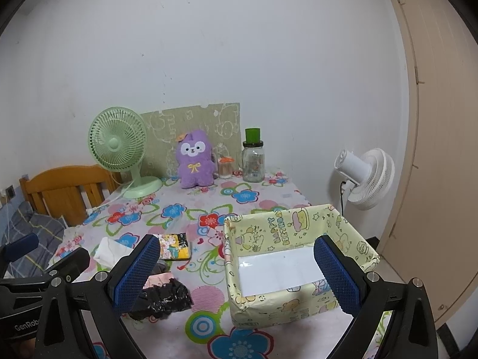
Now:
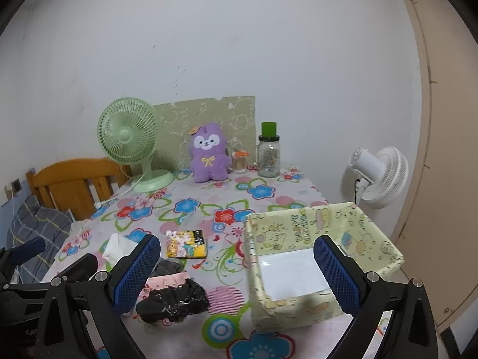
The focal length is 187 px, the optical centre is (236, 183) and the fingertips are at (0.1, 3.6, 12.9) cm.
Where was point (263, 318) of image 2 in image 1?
[236, 313]
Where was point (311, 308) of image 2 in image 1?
[282, 304]
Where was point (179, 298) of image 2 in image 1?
[163, 295]
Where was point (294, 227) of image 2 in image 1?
[271, 229]
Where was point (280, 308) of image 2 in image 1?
[249, 303]
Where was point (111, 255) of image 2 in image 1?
[101, 257]
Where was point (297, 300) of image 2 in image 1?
[267, 296]
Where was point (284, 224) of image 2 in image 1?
[261, 227]
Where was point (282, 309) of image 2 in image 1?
[251, 304]
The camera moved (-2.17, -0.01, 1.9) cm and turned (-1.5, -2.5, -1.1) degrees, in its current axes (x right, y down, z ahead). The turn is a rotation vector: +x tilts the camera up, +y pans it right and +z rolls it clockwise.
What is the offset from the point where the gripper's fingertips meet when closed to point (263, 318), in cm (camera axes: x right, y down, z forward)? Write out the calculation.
In image 1: (236, 313)
Lens distortion: too large to triangulate
Depth by eye: about 14.6 cm
Right of the camera: about 2.7 cm
Down from the camera: about 13.2 cm
Offset = (right, down, depth) - fingertips = (2.7, 13.2, 14.6) - (0.1, 3.6, 12.9) = (2.6, 9.6, 1.7) cm
Would the fingertips close on that exact spot? no
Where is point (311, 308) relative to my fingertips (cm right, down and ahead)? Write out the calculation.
In image 1: (282, 304)
Lens distortion: too large to triangulate
Depth by eye: about 13.9 cm
Right of the camera: about 7.3 cm
Down from the camera: about 12.0 cm
Offset = (right, down, depth) - fingertips = (7.3, 12.0, 13.9) - (0.1, 3.6, 12.9) = (7.2, 8.4, 1.0) cm
Would the fingertips close on that exact spot? no
